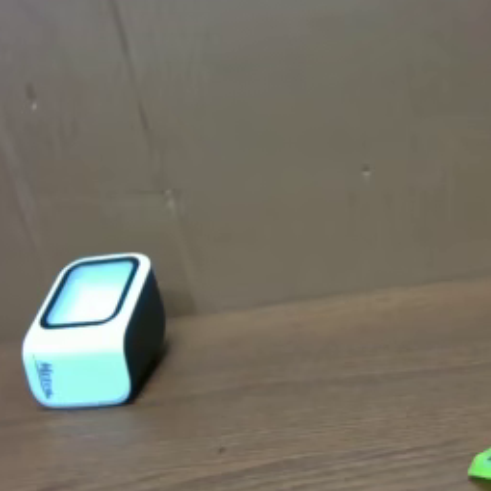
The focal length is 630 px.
the white rounded barcode scanner breadth: 11 cm
